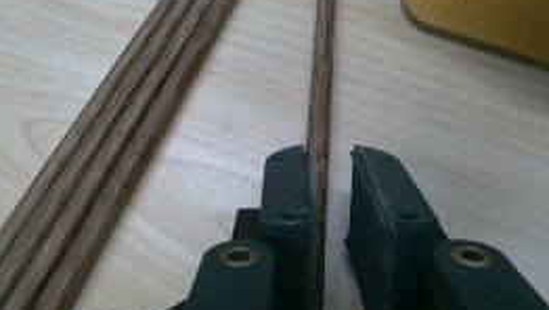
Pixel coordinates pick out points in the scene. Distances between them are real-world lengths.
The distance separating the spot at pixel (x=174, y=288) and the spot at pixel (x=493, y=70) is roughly 11 centimetres.
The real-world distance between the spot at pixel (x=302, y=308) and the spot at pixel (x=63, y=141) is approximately 9 centimetres.
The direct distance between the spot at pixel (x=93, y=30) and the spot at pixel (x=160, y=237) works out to 8 centimetres.
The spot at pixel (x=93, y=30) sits 15 centimetres from the camera.
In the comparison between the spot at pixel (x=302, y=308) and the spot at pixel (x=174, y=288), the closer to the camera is the spot at pixel (x=302, y=308).
